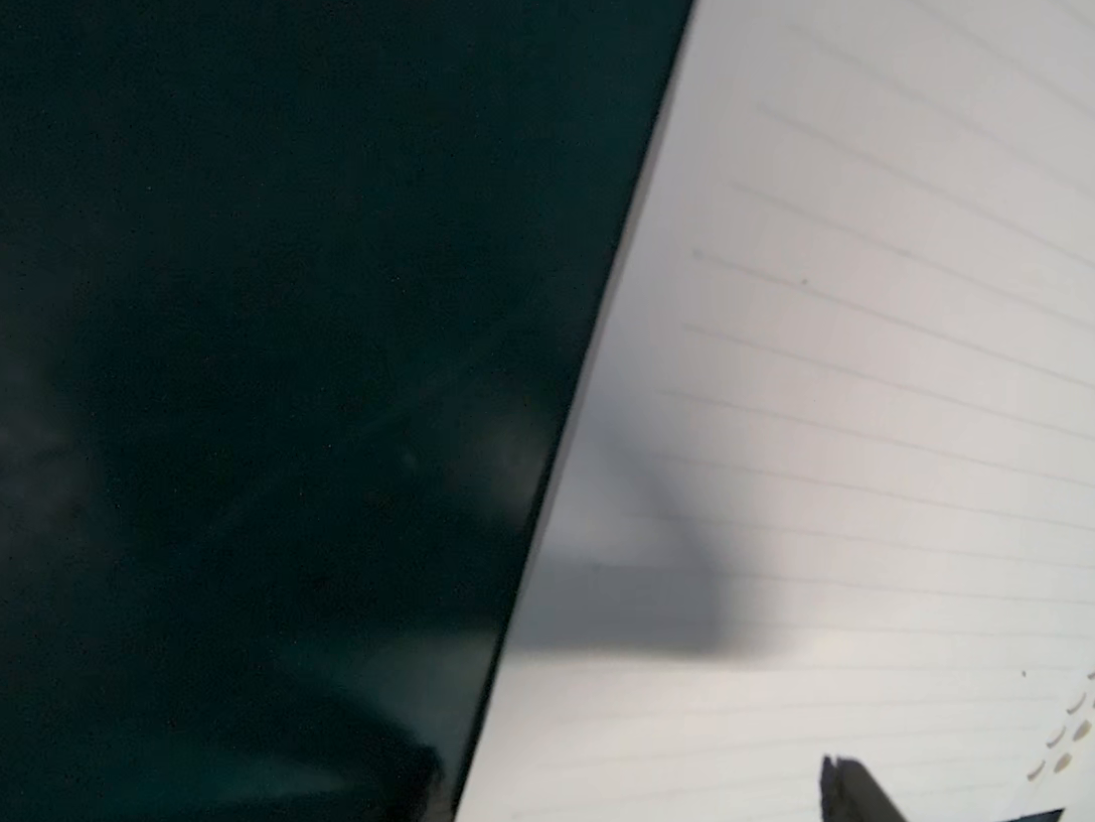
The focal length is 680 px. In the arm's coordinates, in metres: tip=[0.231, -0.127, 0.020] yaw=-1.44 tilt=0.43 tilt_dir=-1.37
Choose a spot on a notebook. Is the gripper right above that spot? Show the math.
Notebook: pixel (992, 260)
Where the gripper would land: (622, 710)
Offset right in the image ≈ 0.058 m
Offset up in the image ≈ 0.059 m
Image right, in the arm's axes = (cos(yaw), sin(yaw)) = (cos(-1.44), sin(-1.44)) = (0.130, -0.991)
Image up, in the arm's axes = (-sin(yaw), cos(yaw)) = (0.991, 0.130)
Move = offset right * image right + offset up * image up = 0.058 * (0.130, -0.991) + 0.059 * (0.991, 0.130) = (0.066, -0.050) m
Target = tip + move = (0.231, -0.127) + (0.066, -0.050) = (0.297, -0.177) m
Distance to move = sqrt(0.066^2 + (-0.050)^2) = 0.083 m
Lined up (within 0.02 m)? 0.083 >= 0.02, so no
